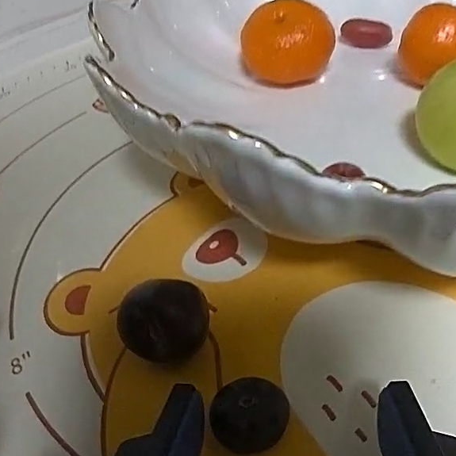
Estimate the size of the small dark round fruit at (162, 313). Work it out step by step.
Physical size ≈ 2.4 cm
Edges: (162, 279), (162, 364)
Apparent size = 364 - 279 = 85 px
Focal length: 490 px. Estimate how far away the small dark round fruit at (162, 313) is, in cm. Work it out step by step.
Depth = focal length · physical size / apparent size = 490 · 2.4 / 85 = 13.8 cm
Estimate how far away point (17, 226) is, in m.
0.188
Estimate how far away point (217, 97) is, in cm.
22.3
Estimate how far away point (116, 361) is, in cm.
14.7
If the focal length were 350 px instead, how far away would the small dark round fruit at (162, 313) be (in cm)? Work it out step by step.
Depth = focal length · physical size / apparent size = 350 · 2.4 / 85 = 9.9 cm
